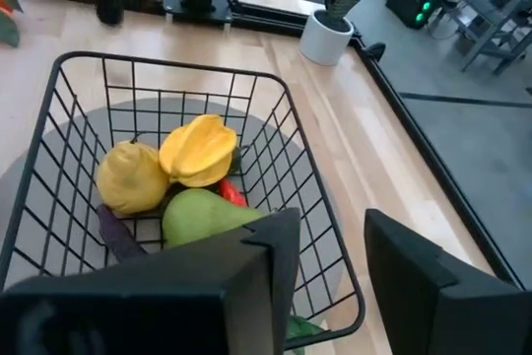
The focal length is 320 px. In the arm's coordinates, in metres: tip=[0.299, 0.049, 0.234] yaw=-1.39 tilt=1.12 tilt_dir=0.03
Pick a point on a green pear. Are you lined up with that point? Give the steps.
Green pear: at (204, 217)
Going straight down, the gripper lands: below the picture
Offset right in the picture ≈ -0.049 m
Offset up in the picture ≈ 0.099 m
Picture right, in the arm's axes = (cos(yaw), sin(yaw)) = (cos(-1.39), sin(-1.39)) = (0.180, -0.984)
Picture up, in the arm's axes = (-sin(yaw), cos(yaw)) = (0.984, 0.180)
Move = offset right × picture right + offset up × picture up = -0.049 × (0.180, -0.984) + 0.099 × (0.984, 0.180) = (0.089, 0.066) m
Target = tip + move = (0.299, 0.049) + (0.089, 0.066) = (0.388, 0.115) m
Length of the move = √(0.089² + 0.066²) = 0.111 m
Lined up (within 0.02 m)? 0.111 ≥ 0.02, so no
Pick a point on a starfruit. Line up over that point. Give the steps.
Starfruit: at (196, 148)
Going straight down, the gripper lands: below the picture
Offset right in the picture ≈ -0.073 m
Offset up in the picture ≈ 0.181 m
Picture right, in the arm's axes = (cos(yaw), sin(yaw)) = (cos(-1.39), sin(-1.39)) = (0.180, -0.984)
Picture up, in the arm's axes = (-sin(yaw), cos(yaw)) = (0.984, 0.180)
Move = offset right × picture right + offset up × picture up = -0.073 × (0.180, -0.984) + 0.181 × (0.984, 0.180) = (0.165, 0.104) m
Target = tip + move = (0.299, 0.049) + (0.165, 0.104) = (0.464, 0.153) m
Length of the move = √(0.165² + 0.104²) = 0.195 m
Lined up before the move (within 0.02 m)? 0.195 ≥ 0.02, so no
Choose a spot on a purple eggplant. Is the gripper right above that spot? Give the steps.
Purple eggplant: at (115, 237)
Going straight down, the gripper lands: below the picture
Offset right in the picture ≈ -0.125 m
Offset up in the picture ≈ 0.093 m
Picture right, in the arm's axes = (cos(yaw), sin(yaw)) = (cos(-1.39), sin(-1.39)) = (0.180, -0.984)
Picture up, in the arm's axes = (-sin(yaw), cos(yaw)) = (0.984, 0.180)
Move = offset right × picture right + offset up × picture up = -0.125 × (0.180, -0.984) + 0.093 × (0.984, 0.180) = (0.069, 0.140) m
Target = tip + move = (0.299, 0.049) + (0.069, 0.140) = (0.368, 0.189) m
Length of the move = √(0.069² + 0.140²) = 0.156 m
Lined up (within 0.02 m)? 0.156 ≥ 0.02, so no
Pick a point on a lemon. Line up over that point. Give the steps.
Lemon: at (130, 177)
Going straight down, the gripper lands: below the picture
Offset right in the picture ≈ -0.124 m
Offset up in the picture ≈ 0.135 m
Picture right, in the arm's axes = (cos(yaw), sin(yaw)) = (cos(-1.39), sin(-1.39)) = (0.180, -0.984)
Picture up, in the arm's axes = (-sin(yaw), cos(yaw)) = (0.984, 0.180)
Move = offset right × picture right + offset up × picture up = -0.124 × (0.180, -0.984) + 0.135 × (0.984, 0.180) = (0.111, 0.146) m
Target = tip + move = (0.299, 0.049) + (0.111, 0.146) = (0.410, 0.195) m
Length of the move = √(0.111² + 0.146²) = 0.183 m
Lined up before the move (within 0.02 m)? 0.183 ≥ 0.02, so no
